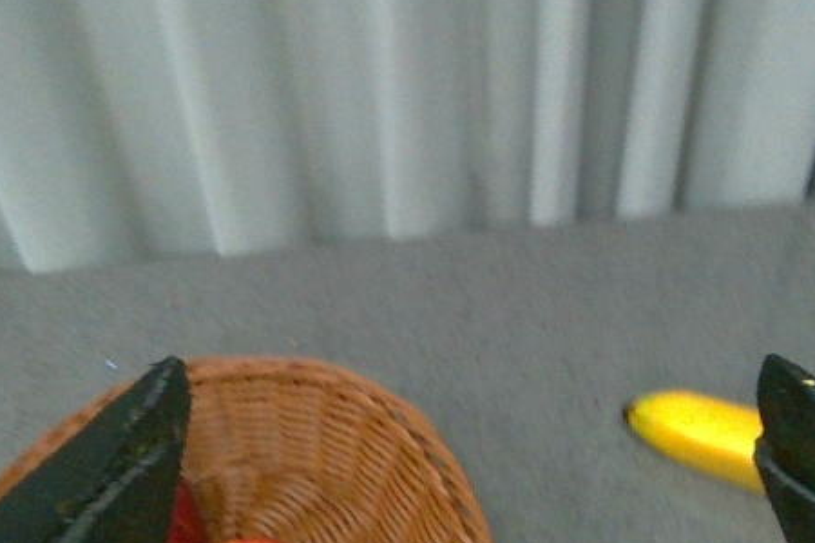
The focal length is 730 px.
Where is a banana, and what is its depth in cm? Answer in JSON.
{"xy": [707, 433], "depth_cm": 38.1}
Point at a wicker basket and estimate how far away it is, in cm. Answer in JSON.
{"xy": [308, 458], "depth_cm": 38.8}
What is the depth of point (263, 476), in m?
0.393
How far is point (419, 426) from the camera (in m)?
0.351
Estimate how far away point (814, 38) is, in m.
0.530
